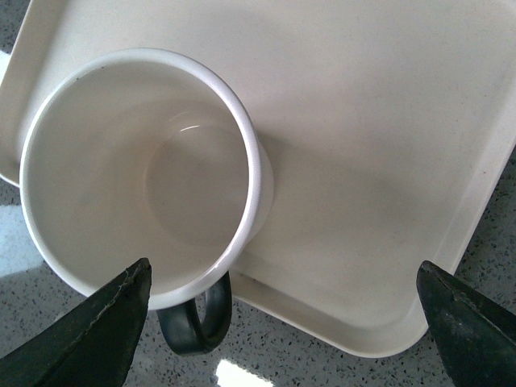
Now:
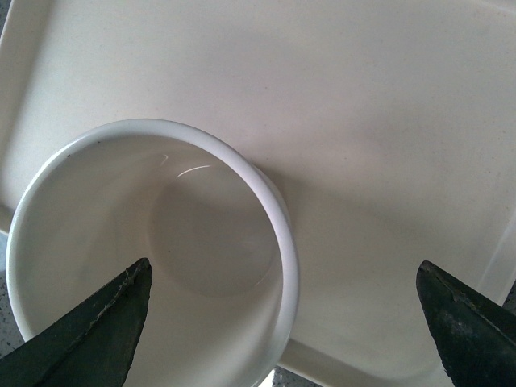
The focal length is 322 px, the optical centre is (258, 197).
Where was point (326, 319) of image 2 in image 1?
[304, 269]
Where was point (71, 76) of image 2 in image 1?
[84, 49]
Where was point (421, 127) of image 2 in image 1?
[392, 93]
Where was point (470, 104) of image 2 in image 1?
[436, 73]
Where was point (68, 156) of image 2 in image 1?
[77, 79]
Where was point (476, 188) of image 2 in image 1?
[442, 148]
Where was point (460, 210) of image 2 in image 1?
[428, 168]
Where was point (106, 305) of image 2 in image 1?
on the gripper
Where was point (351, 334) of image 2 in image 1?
[328, 283]
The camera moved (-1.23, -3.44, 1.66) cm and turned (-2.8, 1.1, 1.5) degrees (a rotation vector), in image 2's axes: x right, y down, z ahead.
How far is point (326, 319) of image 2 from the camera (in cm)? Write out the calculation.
Same point in image 1: (304, 269)
Lens distortion: small
With the camera's turn undone = (304, 269) rotated by (2.8, -1.1, -1.5) degrees = (299, 251)
Parallax in y = 251 - 319 = -68 px
Pixels from centre = 251 - 197 = 54 px
Depth = (focal length * move down - pixels from centre * move ahead) / parallax = (322 * (-3.44) - 54 * 1.66) / (-68) = (-1107.68 - 89.64) / (-68) = -1197.32 / (-68) = 17.6 cm
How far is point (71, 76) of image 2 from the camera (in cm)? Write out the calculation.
Same point in image 1: (84, 49)
Lens distortion: small
With the camera's turn undone = (84, 49) rotated by (2.8, -1.1, -1.5) degrees = (67, 33)
Parallax in y = 33 - 76 = -43 px
Pixels from centre = 33 - 197 = -164 px
Depth = (focal length * move down - pixels from centre * move ahead) / parallax = (322 * (-3.44) - (-164) * 1.66) / (-43) = (-1107.68 - (-272.24)) / (-43) = -835.44 / (-43) = 19.4 cm
